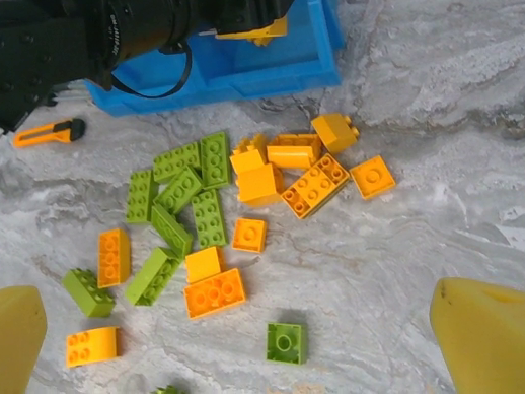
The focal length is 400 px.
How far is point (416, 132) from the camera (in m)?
0.375
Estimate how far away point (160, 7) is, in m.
0.255
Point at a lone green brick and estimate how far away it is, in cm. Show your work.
Position in the image: (285, 341)
Edges: (267, 342), (307, 344)
Apparent size = sqrt((307 - 267)^2 + (344 - 342)^2) = 40 px
True size ≈ 3.6 cm
Distance from the camera = focal length * true size / apparent size = 400 * 3.6 / 40 = 36.0 cm
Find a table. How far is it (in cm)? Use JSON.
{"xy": [176, 328], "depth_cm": 41.7}
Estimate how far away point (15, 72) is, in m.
0.201
